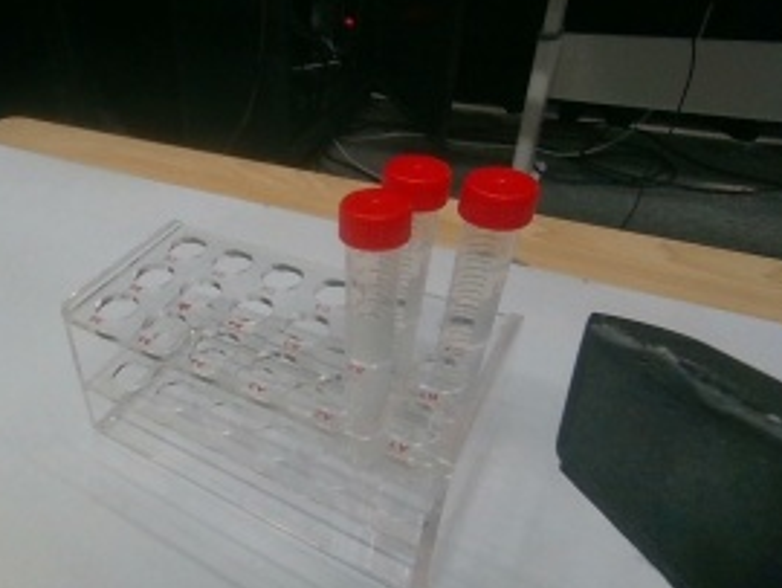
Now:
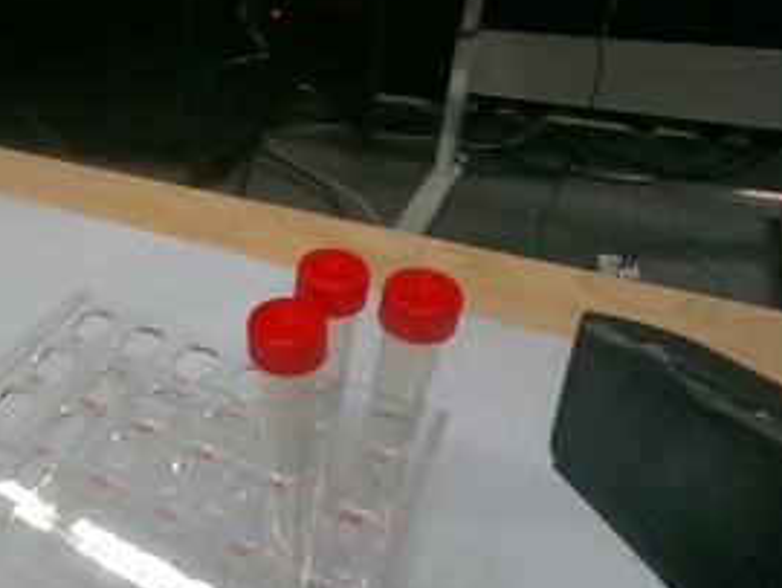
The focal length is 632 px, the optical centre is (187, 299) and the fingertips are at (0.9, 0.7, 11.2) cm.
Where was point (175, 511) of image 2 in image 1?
[265, 387]
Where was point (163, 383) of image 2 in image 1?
[252, 292]
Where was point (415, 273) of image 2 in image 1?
[494, 169]
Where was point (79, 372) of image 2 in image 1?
[175, 284]
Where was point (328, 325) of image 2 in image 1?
[412, 215]
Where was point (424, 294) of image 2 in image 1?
[502, 184]
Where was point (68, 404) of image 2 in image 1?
[166, 307]
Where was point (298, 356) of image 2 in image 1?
[384, 232]
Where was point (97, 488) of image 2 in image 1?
[195, 367]
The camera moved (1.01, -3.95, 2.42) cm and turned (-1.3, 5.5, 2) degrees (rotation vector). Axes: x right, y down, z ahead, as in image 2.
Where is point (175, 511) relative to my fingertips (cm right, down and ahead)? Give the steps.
In image 1: (265, 387)
Lens distortion: small
With the camera's turn undone = (265, 387) rotated by (1.3, -5.5, -2) degrees = (207, 370)
Parallax in y = 370 - 511 = -141 px
Pixels from centre = 370 - 299 = 71 px
Depth = (focal length * move down - pixels from centre * move ahead) / parallax = (632 * (-3.95) - 71 * 2.42) / (-141) = (-2496.4 - 171.82) / (-141) = -2668.22 / (-141) = 18.9 cm
Right of the camera = (x - centre x) * depth / focal length = (175 - 187) * 18.9 / 632 = -0.4 cm
Down from the camera = (y - centre y) * depth / focal length = (511 - 299) * 18.9 / 632 = 6.3 cm
From the fingertips = (right, down, depth) - fingertips = (-0.4, 6.3, 18.9) - (0.9, 0.7, 11.2) = (-1.3, 5.6, 7.7) cm
Would the fingertips close on that exact spot? no
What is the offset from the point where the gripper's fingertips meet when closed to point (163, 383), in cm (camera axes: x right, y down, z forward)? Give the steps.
In image 1: (252, 292)
Lens distortion: small
With the camera's turn undone = (252, 292) rotated by (1.3, -5.5, -2) degrees = (191, 277)
Parallax in y = 277 - 383 = -106 px
Pixels from centre = 277 - 299 = -22 px
Depth = (focal length * move down - pixels from centre * move ahead) / parallax = (632 * (-3.95) - (-22) * 2.42) / (-106) = (-2496.4 - (-53.24)) / (-106) = -2443.16 / (-106) = 23.0 cm
Right of the camera = (x - centre x) * depth / focal length = (163 - 187) * 23.0 / 632 = -0.9 cm
Down from the camera = (y - centre y) * depth / focal length = (383 - 299) * 23.0 / 632 = 3.1 cm
From the fingertips = (right, down, depth) - fingertips = (-0.9, 3.1, 23.0) - (0.9, 0.7, 11.2) = (-1.8, 2.4, 11.8) cm
Would the fingertips close on that exact spot? no
